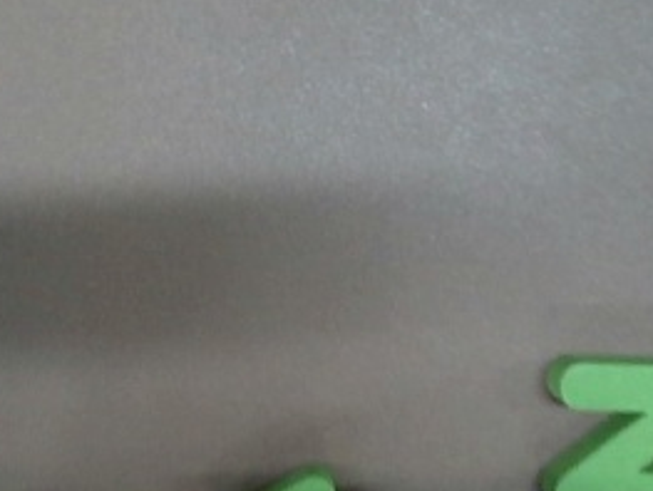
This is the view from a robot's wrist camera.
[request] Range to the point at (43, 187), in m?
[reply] ~0.177 meters
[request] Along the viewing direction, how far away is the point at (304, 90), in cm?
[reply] ~17.8 centimeters
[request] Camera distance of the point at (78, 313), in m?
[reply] ~0.179 meters
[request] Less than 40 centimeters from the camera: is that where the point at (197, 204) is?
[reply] Yes
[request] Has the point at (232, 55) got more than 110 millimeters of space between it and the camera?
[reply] Yes
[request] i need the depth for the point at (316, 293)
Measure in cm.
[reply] ~18.1 centimeters
